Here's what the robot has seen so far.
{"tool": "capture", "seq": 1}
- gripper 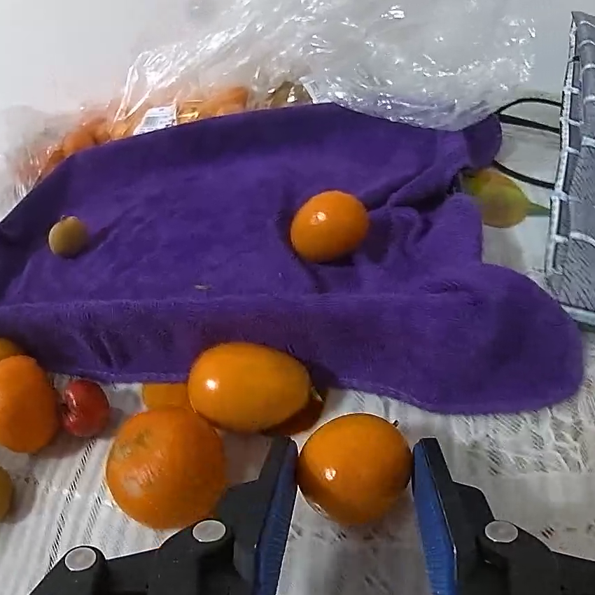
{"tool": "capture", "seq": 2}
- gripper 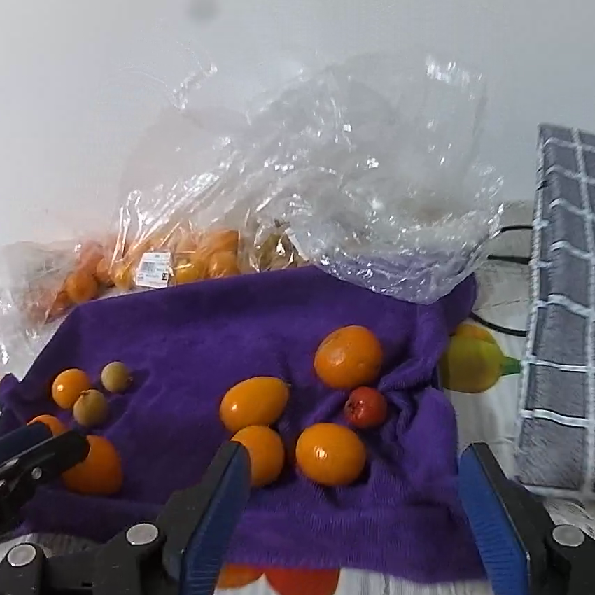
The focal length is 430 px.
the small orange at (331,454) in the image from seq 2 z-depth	20.6 centimetres.
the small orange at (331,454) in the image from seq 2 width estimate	3.7 centimetres.
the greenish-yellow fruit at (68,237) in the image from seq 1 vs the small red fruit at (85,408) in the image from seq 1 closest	The small red fruit.
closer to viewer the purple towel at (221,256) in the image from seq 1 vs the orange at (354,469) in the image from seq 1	The orange.
